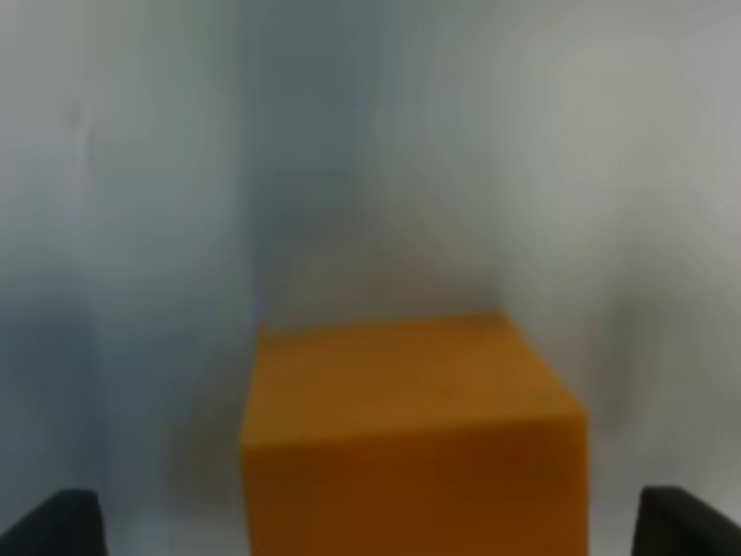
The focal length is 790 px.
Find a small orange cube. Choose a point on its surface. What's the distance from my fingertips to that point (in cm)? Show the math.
Where the fingertips would meet: at (379, 514), depth ≈ 12.4 cm
Small orange cube: at (411, 460), depth ≈ 9.3 cm
Forward = object depth − fingertip depth = 9.3 − 12.4 = -3.1 cm
Right of the fingertips ≈ 0.3 cm
Down from the fingertips ≈ -1.4 cm
Total distance = √(forward² + right² + down²) = √((-3.1)² + 0.3² + (-1.4)²) = 3.4 cm
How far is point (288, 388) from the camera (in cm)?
10.8
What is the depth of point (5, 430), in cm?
13.1
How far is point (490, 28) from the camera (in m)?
0.120
